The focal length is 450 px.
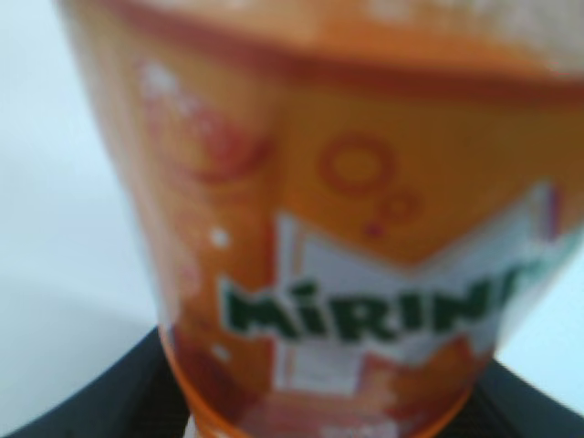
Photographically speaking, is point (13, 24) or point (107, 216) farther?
point (13, 24)

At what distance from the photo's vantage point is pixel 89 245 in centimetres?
20.3

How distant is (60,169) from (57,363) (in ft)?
0.354

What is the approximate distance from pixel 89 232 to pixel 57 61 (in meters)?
0.157

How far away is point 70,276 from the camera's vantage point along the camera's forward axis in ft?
0.629

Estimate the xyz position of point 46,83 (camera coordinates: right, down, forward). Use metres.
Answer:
(-0.154, -0.076, 0.285)

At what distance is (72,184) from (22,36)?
0.166 meters

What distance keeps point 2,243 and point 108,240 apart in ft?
0.147

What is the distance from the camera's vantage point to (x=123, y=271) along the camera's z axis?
0.639 feet

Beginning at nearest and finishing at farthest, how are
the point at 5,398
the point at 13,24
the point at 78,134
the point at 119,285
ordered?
the point at 5,398, the point at 119,285, the point at 78,134, the point at 13,24

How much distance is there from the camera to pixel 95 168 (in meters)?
0.237

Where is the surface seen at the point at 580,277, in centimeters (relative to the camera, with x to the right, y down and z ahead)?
(13.3, 3.4, 20.9)

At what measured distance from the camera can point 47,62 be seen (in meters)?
0.301

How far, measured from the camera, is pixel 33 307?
7.13 inches

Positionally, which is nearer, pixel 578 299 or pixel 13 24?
pixel 578 299

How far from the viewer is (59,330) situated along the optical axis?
175mm

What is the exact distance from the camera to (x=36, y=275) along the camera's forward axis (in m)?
0.191
